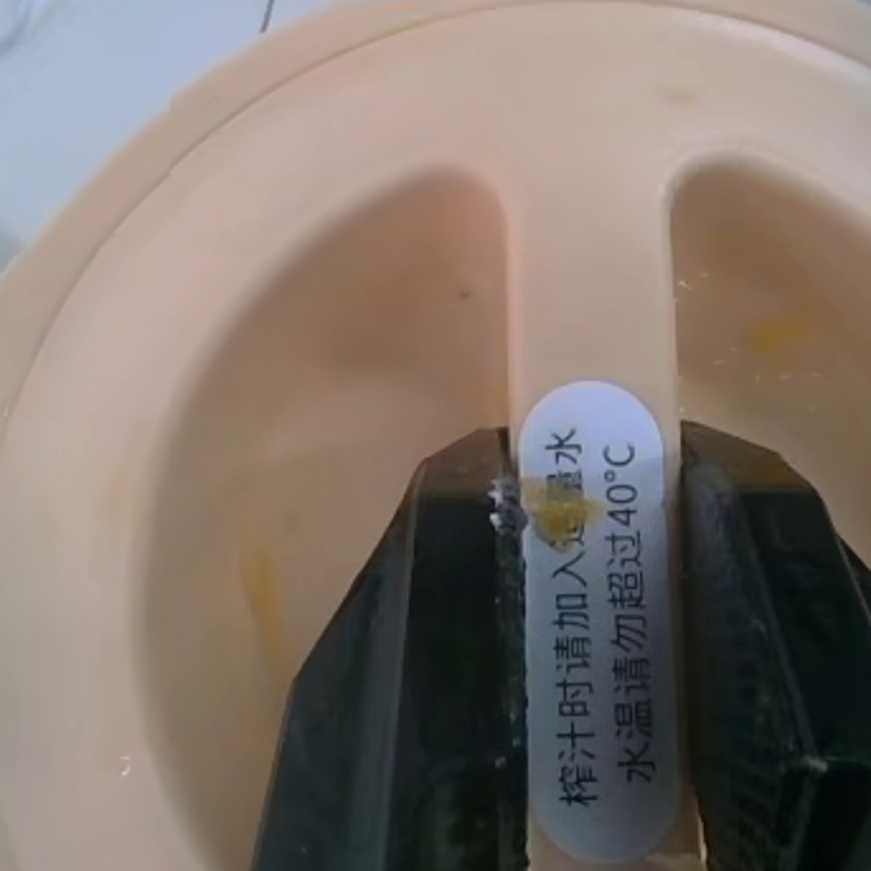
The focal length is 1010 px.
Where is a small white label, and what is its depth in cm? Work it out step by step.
Pixel: (605, 763)
Edge pixels: (591, 381), (607, 861)
Apparent span = sqrt((607 - 591)^2 + (861 - 381)^2) = 480 px
True span ≈ 4.0 cm
Depth = focal length * true span / apparent span = 1010 * 4.0 / 480 = 8.4 cm
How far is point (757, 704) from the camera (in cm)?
6.4
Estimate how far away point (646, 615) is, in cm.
8.3
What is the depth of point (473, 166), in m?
0.105
